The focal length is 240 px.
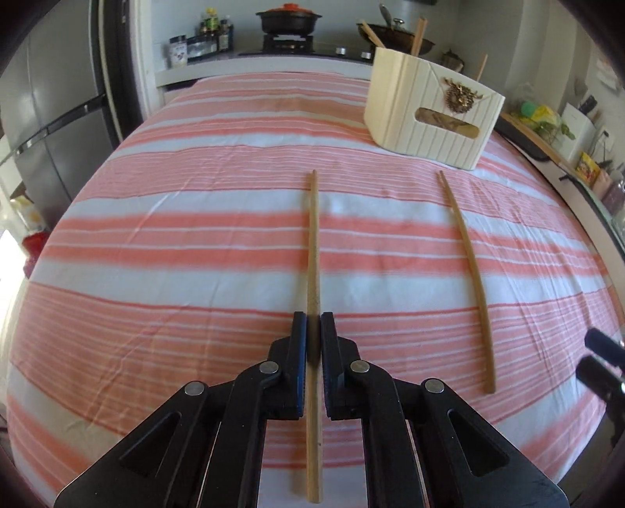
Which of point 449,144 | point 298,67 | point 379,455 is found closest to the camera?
point 379,455

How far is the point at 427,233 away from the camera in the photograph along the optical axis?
0.586 feet

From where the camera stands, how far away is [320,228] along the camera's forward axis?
0.17 metres

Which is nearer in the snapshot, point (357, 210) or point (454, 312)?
point (454, 312)

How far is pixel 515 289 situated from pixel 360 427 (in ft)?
0.56

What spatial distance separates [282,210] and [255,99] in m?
0.30

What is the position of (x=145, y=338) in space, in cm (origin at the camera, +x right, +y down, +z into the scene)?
(-9.3, 4.5, 10.8)

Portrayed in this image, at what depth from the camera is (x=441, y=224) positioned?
0.616ft

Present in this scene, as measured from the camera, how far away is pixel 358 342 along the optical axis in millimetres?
122

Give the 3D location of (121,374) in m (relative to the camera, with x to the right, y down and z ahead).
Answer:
(-0.105, 0.065, 0.092)

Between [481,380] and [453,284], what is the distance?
71mm

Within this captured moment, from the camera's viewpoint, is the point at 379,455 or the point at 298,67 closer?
the point at 379,455

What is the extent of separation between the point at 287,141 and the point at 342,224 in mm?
136

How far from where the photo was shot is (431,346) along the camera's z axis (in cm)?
12.2

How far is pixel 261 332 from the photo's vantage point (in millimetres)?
121

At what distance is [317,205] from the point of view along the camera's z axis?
0.601ft

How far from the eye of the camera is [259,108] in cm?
31.0

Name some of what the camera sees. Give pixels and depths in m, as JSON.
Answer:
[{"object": "white holder", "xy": [426, 117], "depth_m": 0.219}, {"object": "striped cloth", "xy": [195, 242], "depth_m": 0.152}]
